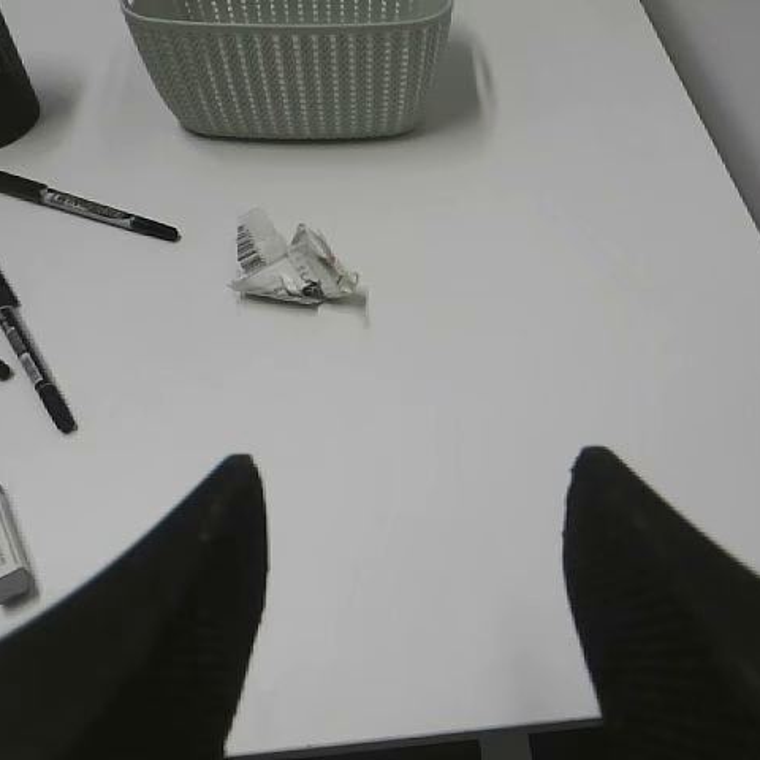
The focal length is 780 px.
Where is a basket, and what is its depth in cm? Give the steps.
Pixel: (279, 70)
Edge pixels: (148, 69), (436, 69)
Size in the image = 436 - 148 = 288 px
Physical size ≈ 17.6 cm
Distance from the camera = focal length · physical size / size in the image = 780 · 17.6 / 288 = 47.7 cm
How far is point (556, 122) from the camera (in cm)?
54.2
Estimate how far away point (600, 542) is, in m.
0.104
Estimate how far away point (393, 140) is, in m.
0.527
